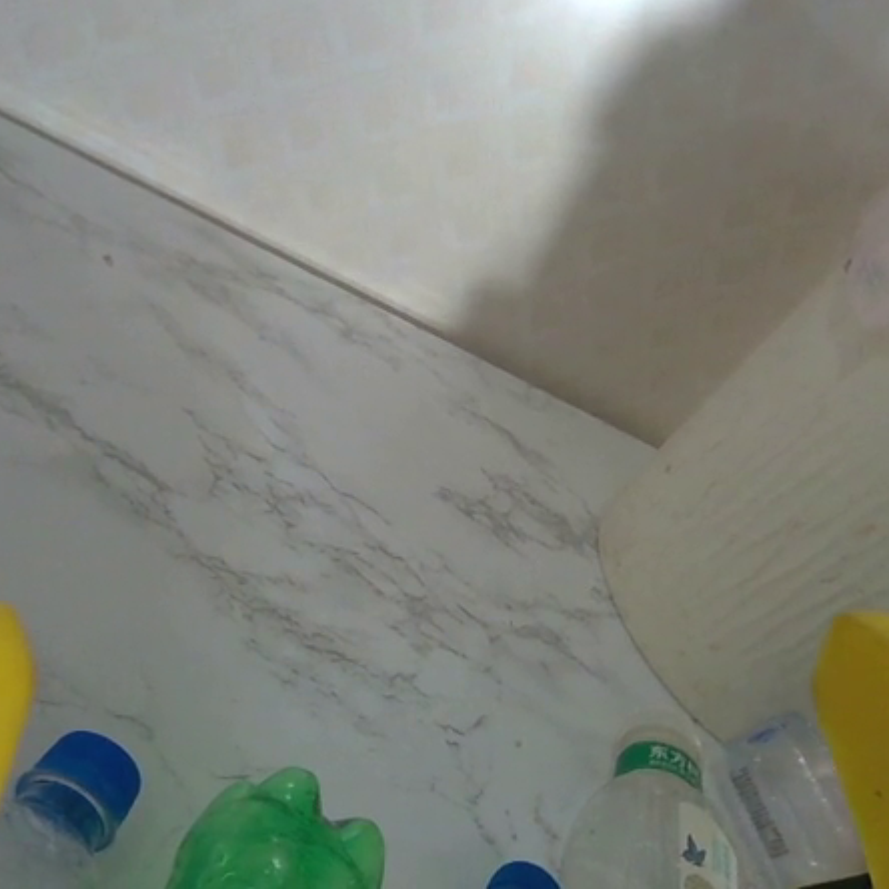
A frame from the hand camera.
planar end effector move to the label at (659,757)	10.8 cm to the right, 24.2 cm down
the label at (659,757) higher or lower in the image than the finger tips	lower
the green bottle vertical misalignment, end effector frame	14.6 cm down
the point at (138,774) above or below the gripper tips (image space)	below
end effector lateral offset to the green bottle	4.5 cm to the left
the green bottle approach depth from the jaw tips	6.4 cm
